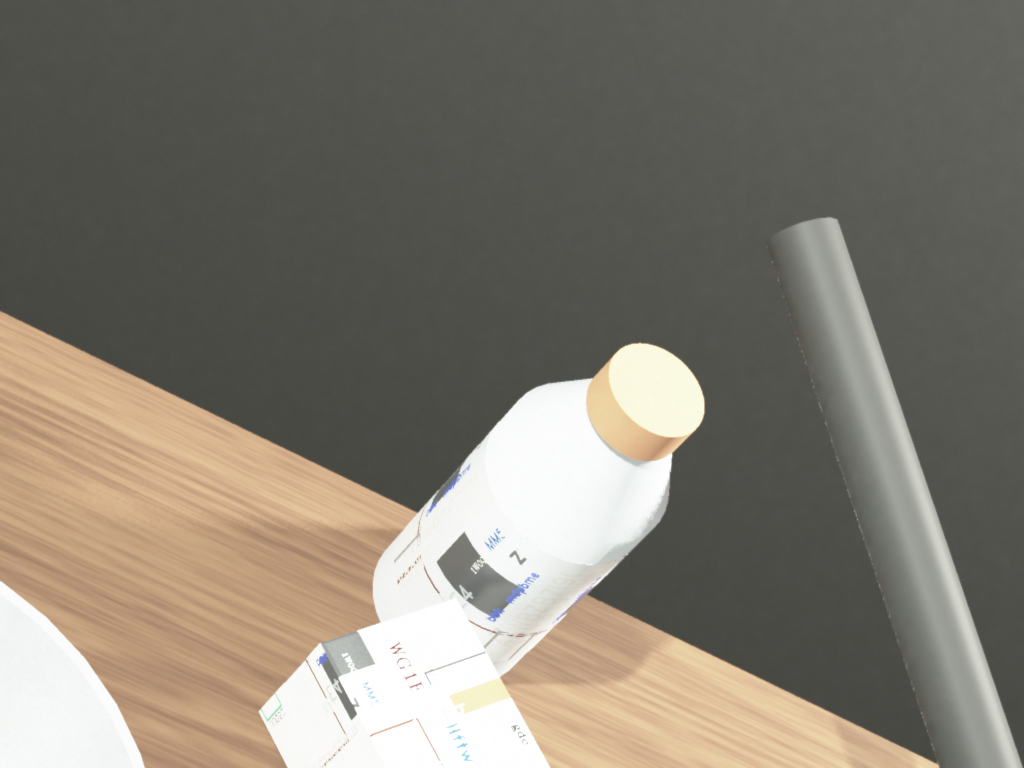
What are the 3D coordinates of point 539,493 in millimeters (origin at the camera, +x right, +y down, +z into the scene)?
(8, 30, 769)

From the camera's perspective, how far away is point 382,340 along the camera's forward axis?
128.1cm

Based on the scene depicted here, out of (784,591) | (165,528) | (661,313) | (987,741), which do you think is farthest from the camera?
(784,591)

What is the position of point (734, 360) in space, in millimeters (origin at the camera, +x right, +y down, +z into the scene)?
(100, -11, 1247)

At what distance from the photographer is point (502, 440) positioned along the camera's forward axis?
30.69 inches

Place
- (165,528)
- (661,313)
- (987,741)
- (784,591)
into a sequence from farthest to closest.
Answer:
(784,591), (661,313), (165,528), (987,741)

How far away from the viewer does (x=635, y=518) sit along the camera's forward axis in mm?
775

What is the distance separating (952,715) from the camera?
76.5cm

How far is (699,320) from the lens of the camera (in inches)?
48.52

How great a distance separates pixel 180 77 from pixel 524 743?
486mm

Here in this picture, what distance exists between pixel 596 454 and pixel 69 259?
57.1 cm

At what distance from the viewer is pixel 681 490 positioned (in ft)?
4.333

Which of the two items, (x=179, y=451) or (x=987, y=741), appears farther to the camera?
(x=179, y=451)

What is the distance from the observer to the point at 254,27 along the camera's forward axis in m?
1.152

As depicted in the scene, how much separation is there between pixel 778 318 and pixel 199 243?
0.862ft

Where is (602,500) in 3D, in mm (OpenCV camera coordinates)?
(25, 32, 767)

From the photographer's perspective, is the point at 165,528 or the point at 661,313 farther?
the point at 661,313

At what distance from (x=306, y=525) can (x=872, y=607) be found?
0.575 m

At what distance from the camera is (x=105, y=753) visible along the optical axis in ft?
2.307

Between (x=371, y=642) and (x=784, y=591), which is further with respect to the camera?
(x=784, y=591)

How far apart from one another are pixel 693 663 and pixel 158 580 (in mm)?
182

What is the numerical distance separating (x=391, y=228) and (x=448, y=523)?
44.0cm

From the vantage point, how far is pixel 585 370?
4.169ft
